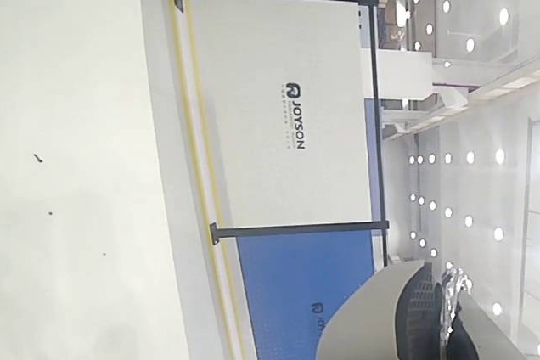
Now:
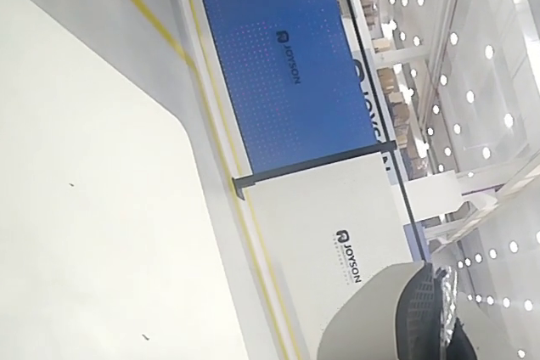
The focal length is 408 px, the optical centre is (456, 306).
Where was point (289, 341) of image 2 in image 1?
[209, 192]
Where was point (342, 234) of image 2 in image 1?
[293, 88]
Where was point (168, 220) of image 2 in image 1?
[90, 11]
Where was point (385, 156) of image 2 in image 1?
[360, 10]
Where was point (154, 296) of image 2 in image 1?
[59, 109]
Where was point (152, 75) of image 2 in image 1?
out of view
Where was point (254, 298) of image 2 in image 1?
[174, 134]
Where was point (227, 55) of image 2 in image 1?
out of view
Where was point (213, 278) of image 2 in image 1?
[136, 103]
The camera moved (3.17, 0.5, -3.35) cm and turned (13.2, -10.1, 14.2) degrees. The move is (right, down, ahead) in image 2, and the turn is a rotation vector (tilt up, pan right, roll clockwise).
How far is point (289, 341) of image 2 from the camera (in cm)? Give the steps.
In image 1: (209, 192)
Lens distortion: too large to triangulate
Depth by eye ≈ 308.4 cm
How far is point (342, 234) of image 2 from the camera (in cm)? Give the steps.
In image 1: (293, 88)
Lens distortion: small
With the camera's turn undone = (293, 88) rotated by (-13.2, 10.1, -14.2) degrees = (350, 236)
Parallax in x = 350 - 342 = 8 px, too small to triangulate
Depth by eye ≈ 303.0 cm
